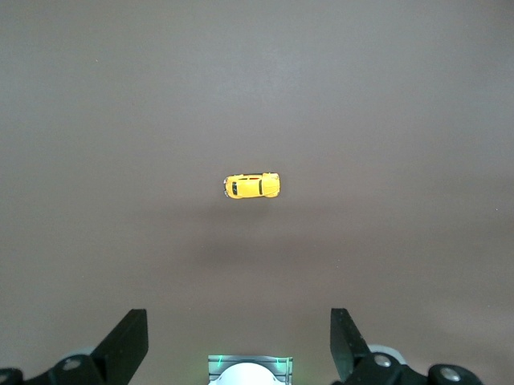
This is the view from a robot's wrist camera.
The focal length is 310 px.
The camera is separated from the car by 59.5 cm.
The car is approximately 4.5 cm in width.
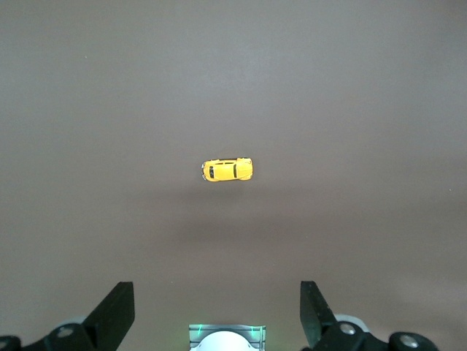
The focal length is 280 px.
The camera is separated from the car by 59.6 cm.
